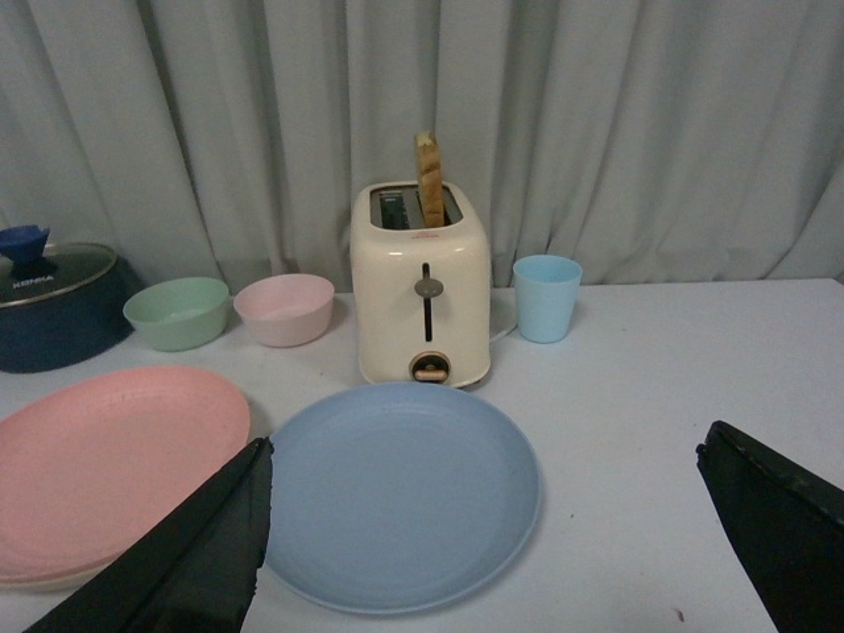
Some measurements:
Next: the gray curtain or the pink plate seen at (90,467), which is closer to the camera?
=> the pink plate
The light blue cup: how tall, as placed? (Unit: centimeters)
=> ~8.3 cm
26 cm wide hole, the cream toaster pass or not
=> yes
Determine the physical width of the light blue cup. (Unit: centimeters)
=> ~6.7 cm
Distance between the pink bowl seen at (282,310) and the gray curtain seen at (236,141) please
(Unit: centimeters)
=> ~21.2 cm
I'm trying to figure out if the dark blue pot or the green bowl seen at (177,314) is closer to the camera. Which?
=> the dark blue pot
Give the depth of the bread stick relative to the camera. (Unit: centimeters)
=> ~50.7 cm
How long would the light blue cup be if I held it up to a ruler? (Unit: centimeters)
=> ~10.8 cm
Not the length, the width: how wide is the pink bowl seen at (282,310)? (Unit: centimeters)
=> ~11.6 cm
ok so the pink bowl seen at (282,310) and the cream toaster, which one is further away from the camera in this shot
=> the pink bowl
